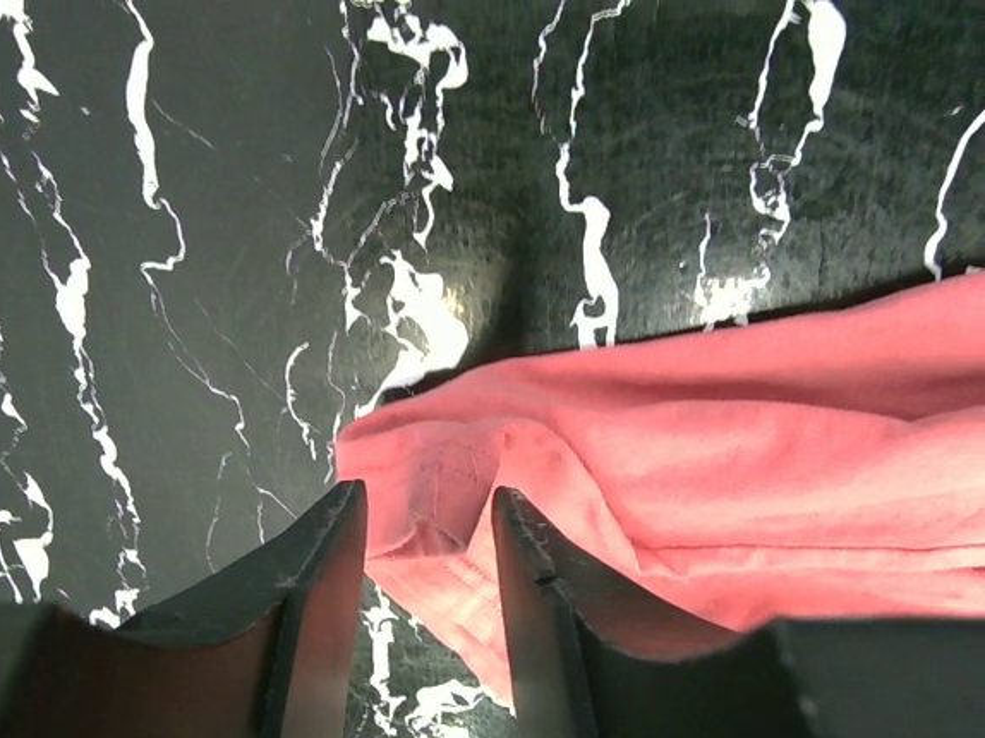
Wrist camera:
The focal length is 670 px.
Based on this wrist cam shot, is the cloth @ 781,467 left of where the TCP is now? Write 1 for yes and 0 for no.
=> 0
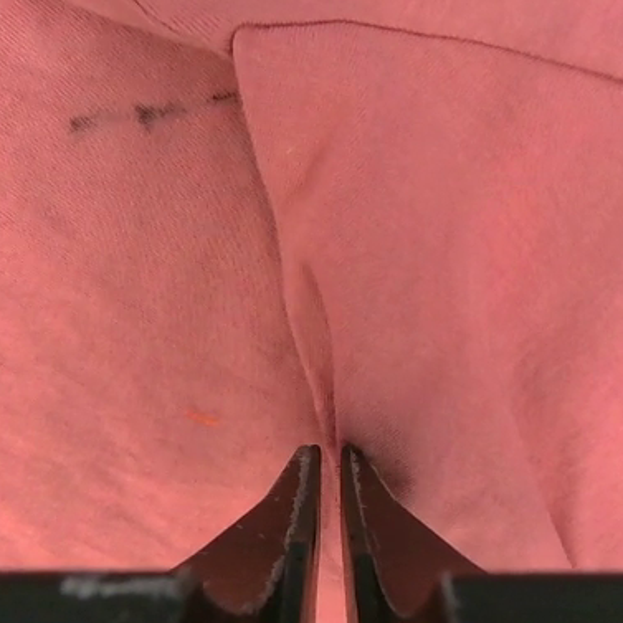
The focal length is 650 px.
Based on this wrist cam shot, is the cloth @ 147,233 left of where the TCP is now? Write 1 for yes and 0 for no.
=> 1
